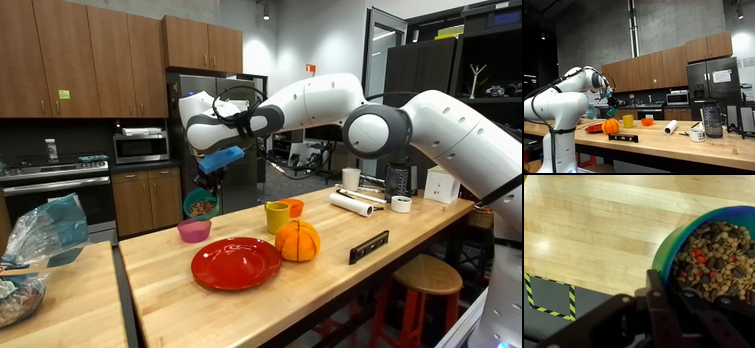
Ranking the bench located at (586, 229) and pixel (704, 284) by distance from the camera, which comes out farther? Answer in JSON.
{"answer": "bench located at (586, 229)"}
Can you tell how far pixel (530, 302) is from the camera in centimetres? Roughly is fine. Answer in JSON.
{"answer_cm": 194}
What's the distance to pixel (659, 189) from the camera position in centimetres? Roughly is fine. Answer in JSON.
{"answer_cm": 29}
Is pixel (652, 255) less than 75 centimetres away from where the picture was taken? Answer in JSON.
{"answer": true}
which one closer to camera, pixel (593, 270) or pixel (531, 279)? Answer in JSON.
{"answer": "pixel (593, 270)"}
